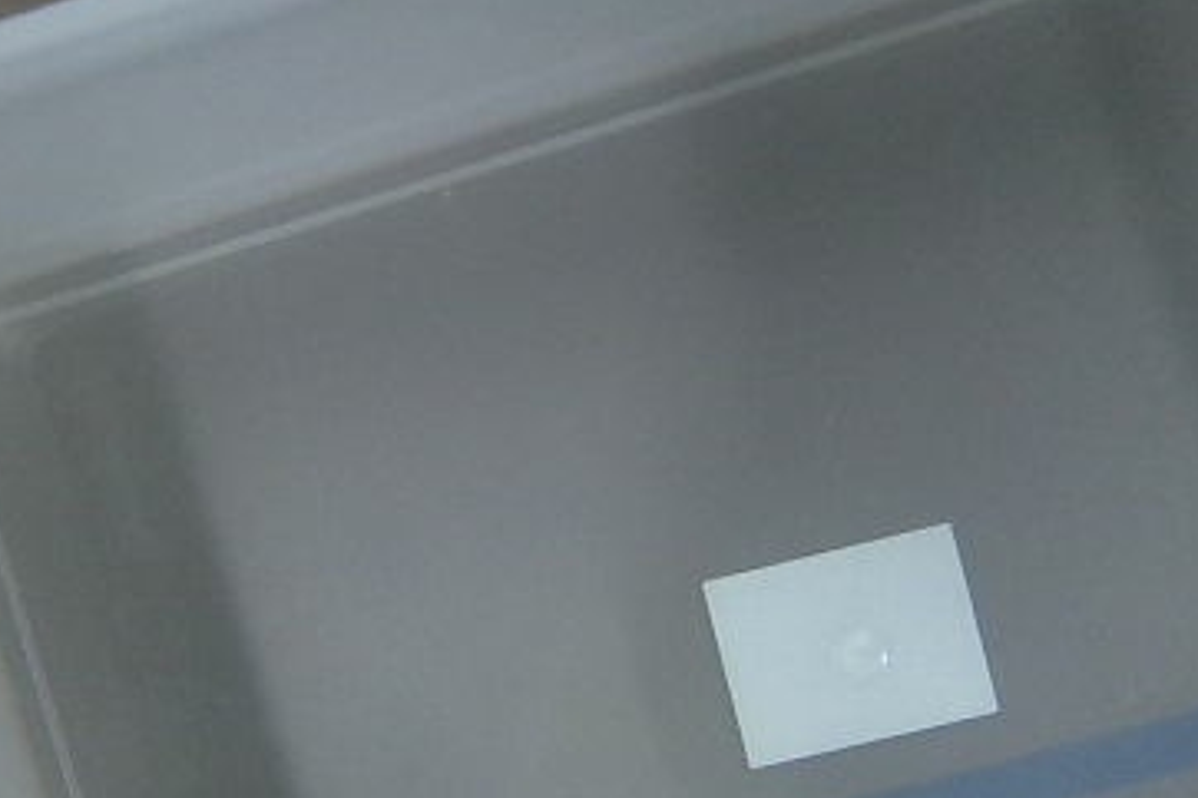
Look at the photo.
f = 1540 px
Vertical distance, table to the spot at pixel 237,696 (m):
0.000
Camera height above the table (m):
0.279
